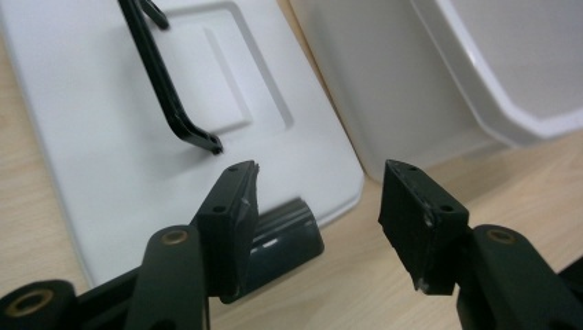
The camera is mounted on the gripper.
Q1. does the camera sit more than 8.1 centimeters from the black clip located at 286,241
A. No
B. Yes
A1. B.

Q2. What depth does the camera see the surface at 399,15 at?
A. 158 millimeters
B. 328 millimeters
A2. A.

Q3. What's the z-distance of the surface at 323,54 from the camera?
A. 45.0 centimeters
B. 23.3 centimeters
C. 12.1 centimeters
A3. B.

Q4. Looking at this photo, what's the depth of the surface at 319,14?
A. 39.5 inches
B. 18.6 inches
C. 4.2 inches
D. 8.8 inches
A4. D.

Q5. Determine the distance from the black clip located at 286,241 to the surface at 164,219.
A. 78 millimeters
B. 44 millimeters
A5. A.

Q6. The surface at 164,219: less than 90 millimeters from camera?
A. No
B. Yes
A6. A.

